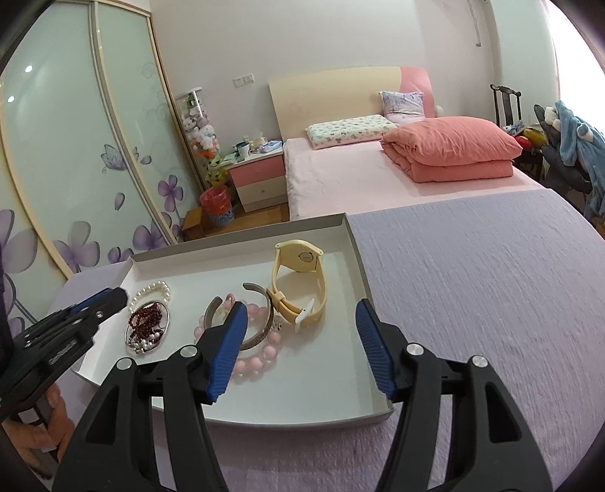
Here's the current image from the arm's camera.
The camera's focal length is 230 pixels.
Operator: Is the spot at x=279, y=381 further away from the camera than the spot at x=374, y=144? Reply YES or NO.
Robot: NO
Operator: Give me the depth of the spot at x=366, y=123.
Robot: 5.1 ft
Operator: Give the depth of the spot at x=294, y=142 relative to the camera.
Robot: 5.9 ft
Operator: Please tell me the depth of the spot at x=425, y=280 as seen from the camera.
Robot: 0.7 ft
